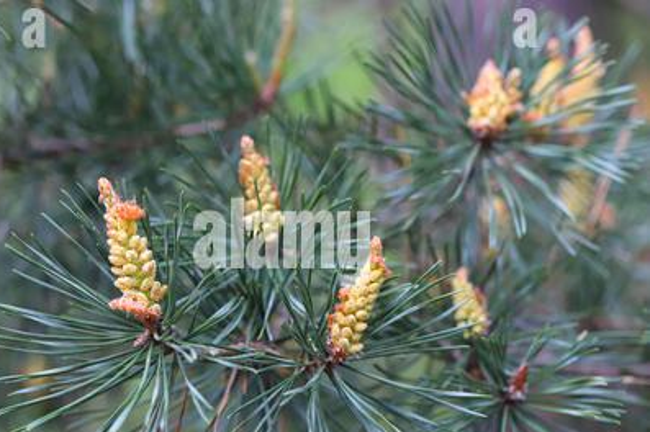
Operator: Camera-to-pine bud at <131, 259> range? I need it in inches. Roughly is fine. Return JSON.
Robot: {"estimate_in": 13}
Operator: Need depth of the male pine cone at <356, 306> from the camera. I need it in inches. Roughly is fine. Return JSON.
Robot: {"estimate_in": 13}
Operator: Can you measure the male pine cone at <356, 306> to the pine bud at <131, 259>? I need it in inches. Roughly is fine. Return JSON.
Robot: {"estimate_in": 2}
